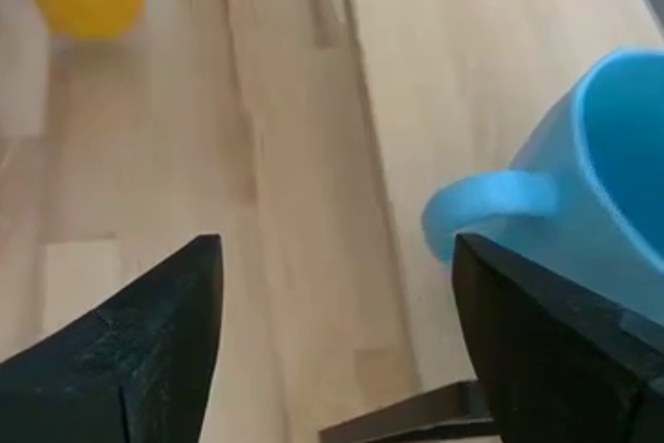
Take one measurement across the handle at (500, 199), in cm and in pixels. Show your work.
True size ≈ 3.8 cm
Edge pixels: (427, 233), (549, 177)
Size in the image = √((549 − 427)² + (233 − 177)²) = 134 px
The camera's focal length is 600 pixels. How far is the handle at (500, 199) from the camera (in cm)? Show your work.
Distance = focal length × true size ÷ size in the image = 600 × 3.8 ÷ 134 = 17.0 cm
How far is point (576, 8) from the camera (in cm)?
35.1
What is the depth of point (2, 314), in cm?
33.4
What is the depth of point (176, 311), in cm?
7.4
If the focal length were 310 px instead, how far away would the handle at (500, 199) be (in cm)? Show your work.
Distance = focal length × true size ÷ size in the image = 310 × 3.8 ÷ 134 = 8.8 cm
